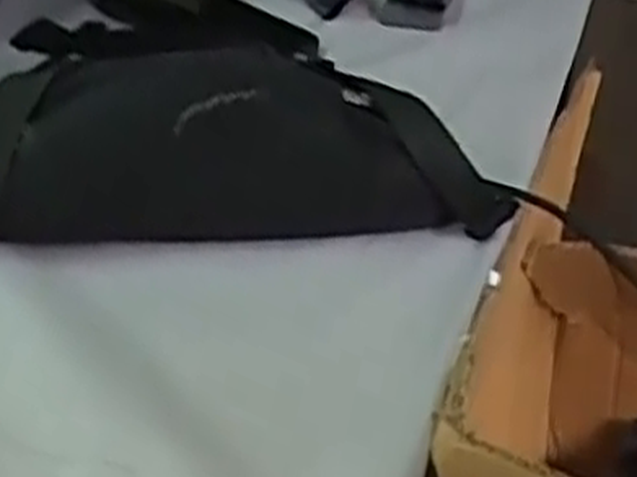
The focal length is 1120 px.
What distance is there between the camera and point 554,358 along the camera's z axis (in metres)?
1.002

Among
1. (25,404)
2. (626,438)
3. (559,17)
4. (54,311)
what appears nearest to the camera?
(25,404)

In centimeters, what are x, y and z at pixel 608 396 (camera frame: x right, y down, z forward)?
(27.0, 14.7, 102.9)

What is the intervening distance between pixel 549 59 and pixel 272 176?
0.948 feet

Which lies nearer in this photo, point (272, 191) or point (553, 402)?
point (272, 191)

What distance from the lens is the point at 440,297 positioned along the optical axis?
59.5 centimetres

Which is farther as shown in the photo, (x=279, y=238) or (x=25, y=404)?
(x=279, y=238)

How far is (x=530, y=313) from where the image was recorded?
955 millimetres

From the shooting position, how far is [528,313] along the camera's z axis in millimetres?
956

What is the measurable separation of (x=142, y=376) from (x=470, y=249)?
190 mm

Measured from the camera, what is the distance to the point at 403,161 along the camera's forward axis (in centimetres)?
58.7

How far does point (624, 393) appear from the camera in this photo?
101.8 centimetres

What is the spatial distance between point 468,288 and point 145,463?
0.211 metres

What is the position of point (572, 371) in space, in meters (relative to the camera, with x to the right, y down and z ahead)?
(0.232, 0.122, 1.010)

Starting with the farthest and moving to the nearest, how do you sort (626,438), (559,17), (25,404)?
1. (626,438)
2. (559,17)
3. (25,404)

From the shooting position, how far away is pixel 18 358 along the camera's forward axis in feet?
1.708

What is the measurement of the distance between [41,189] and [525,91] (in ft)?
1.251

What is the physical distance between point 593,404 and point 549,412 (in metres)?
0.042

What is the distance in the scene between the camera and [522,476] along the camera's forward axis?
44.8cm

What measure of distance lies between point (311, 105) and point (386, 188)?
0.192 feet

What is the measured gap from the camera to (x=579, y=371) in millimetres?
1008

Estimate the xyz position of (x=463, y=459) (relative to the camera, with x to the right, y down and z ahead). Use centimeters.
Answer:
(6.0, 9.1, 46.0)
